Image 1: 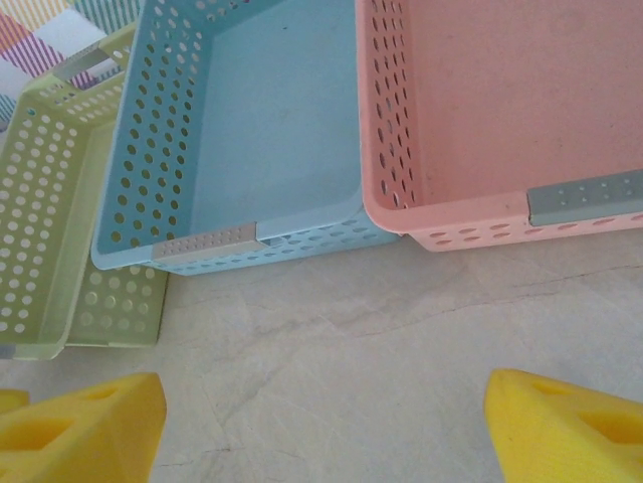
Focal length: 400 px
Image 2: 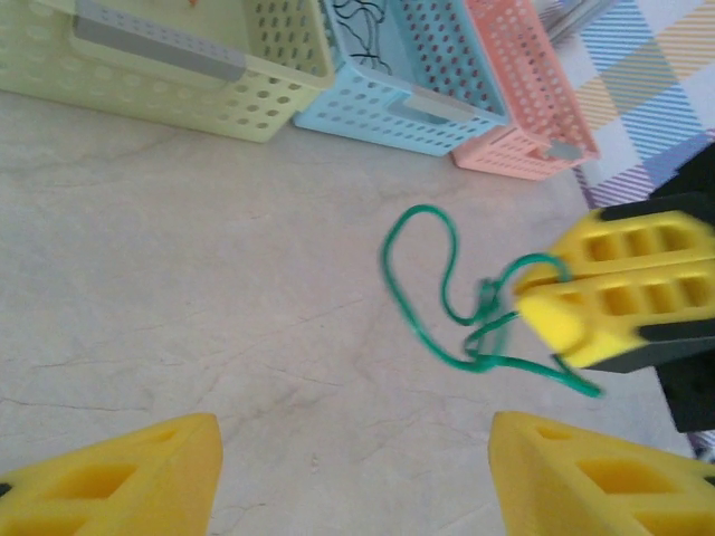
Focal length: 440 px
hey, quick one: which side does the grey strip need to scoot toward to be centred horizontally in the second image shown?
Right
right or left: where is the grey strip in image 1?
Right
